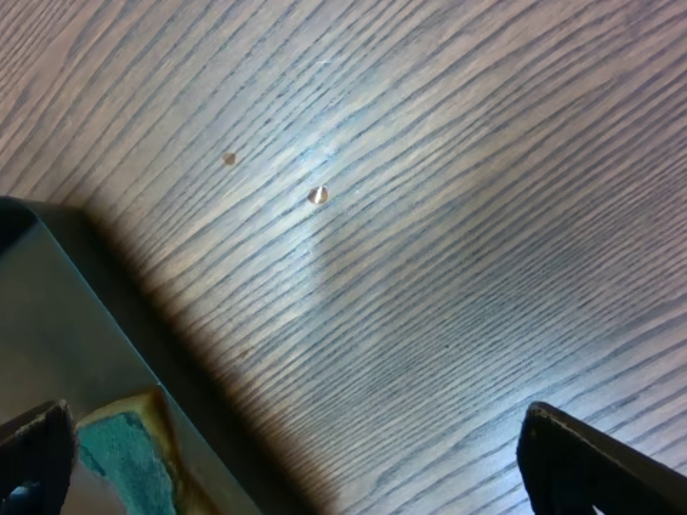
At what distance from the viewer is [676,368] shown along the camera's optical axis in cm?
22.4

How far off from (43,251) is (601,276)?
285 mm

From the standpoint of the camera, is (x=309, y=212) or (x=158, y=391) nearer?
(x=309, y=212)

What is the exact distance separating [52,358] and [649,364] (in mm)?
312

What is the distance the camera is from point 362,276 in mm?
232

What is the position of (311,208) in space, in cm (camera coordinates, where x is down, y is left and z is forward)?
(-2.4, 1.6, 22.9)

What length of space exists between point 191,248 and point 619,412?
0.733 ft

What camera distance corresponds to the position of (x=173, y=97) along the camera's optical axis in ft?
0.745

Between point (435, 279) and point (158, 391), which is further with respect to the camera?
point (158, 391)

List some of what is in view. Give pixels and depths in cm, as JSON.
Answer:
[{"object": "sponge", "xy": [128, 444], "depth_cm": 23.9}]

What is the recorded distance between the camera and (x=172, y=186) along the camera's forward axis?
235mm

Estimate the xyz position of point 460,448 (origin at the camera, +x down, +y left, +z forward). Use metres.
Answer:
(0.097, -0.058, 0.243)

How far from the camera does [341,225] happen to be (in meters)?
0.229

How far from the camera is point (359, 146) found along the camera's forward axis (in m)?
0.221

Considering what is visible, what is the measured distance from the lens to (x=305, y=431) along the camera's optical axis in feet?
0.824

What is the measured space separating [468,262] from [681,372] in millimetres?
105

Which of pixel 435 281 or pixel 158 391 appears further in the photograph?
pixel 158 391

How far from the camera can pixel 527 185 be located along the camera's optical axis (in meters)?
0.216
